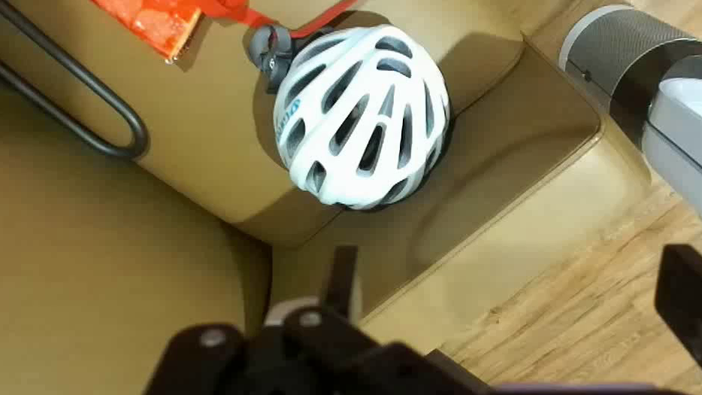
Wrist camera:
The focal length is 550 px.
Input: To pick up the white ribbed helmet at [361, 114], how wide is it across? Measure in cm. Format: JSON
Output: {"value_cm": 20.7}
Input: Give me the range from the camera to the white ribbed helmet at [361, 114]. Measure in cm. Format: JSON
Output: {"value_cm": 59.9}
